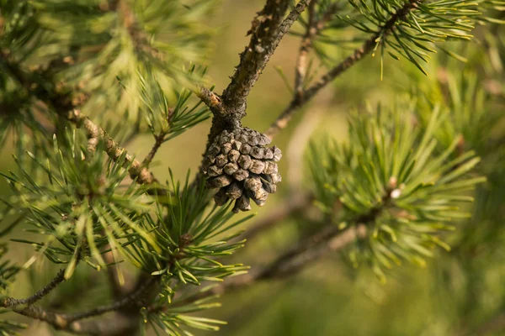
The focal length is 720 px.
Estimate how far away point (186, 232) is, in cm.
34.9
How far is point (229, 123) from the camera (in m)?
0.34
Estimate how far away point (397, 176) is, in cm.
40.4
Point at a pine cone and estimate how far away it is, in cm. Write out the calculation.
Position in the image: (241, 168)
Edges: (237, 128), (247, 210)
Apparent size = sqrt((247 - 237)^2 + (210 - 128)^2) = 83 px
True size: about 3.8 cm
Distance = focal length * true size / apparent size = 720 * 3.8 / 83 = 33.0 cm
